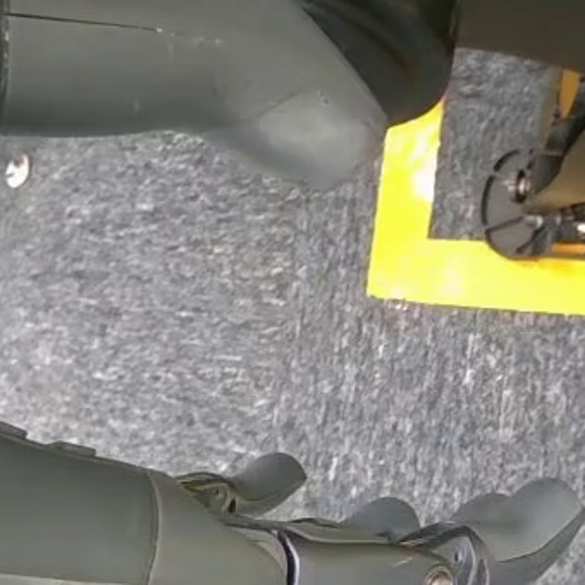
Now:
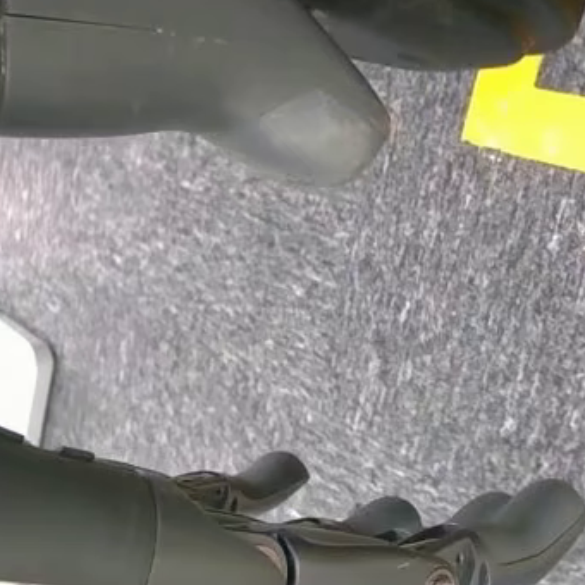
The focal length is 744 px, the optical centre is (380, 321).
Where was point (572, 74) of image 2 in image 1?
[459, 223]
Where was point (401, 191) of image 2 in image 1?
[316, 351]
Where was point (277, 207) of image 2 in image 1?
[194, 385]
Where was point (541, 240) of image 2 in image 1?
[455, 377]
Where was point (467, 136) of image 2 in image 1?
[371, 291]
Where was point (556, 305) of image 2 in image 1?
[480, 437]
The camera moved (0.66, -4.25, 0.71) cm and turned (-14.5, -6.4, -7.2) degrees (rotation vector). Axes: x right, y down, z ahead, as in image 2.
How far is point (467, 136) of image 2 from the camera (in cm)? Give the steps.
In image 1: (371, 291)
Lens distortion: small
Without the rotation = (371, 291) rotated by (14.5, 6.4, 7.2) degrees = (472, 100)
Shift in y = 100 - 136 = -36 px
Pixels from centre = 100 - 321 = -221 px
Depth = (focal length * move down - pixels from centre * move ahead) / shift = (744 * (-4.25) - (-221) * 0.71) / (-36) = (-3162 - (-156.91)) / (-36) = -3005.09 / (-36) = 83.5 cm
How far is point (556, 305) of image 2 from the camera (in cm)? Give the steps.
In image 1: (480, 437)
Lens distortion: small
Without the rotation = (480, 437) rotated by (14.5, 6.4, 7.2) degrees = (561, 265)
Shift in y = 265 - 305 = -40 px
Pixels from centre = 265 - 321 = -56 px
Depth = (focal length * move down - pixels from centre * move ahead) / shift = (744 * (-4.25) - (-56) * 0.71) / (-40) = (-3162 - (-39.76)) / (-40) = -3122.24 / (-40) = 78.1 cm
